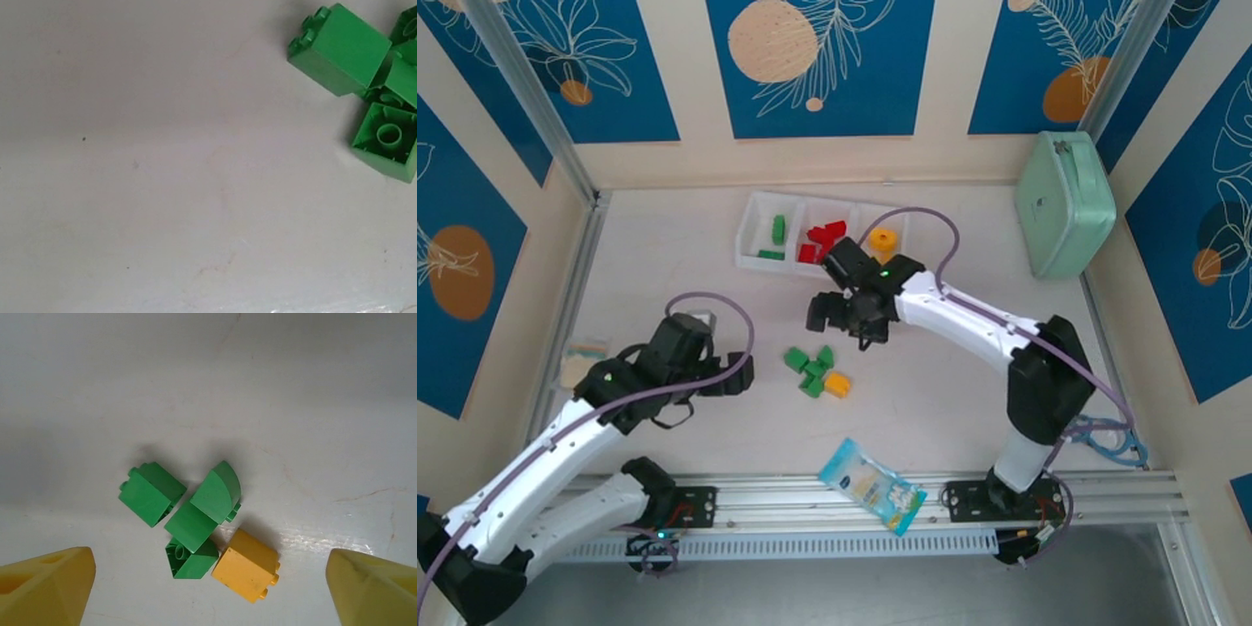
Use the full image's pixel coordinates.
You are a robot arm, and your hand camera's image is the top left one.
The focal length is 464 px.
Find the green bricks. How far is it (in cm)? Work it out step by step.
Pixel: (372, 66)
Edge pixels: (317, 81), (361, 18)
Size in the image = √((361 − 317)² + (81 − 18)²) = 77 px
Physical size ≈ 4.2 cm
Depth = focal length × physical size / size in the image = 464 × 4.2 / 77 = 25.3 cm
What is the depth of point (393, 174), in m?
0.265
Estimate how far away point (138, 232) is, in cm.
24.2
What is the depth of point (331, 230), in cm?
26.4
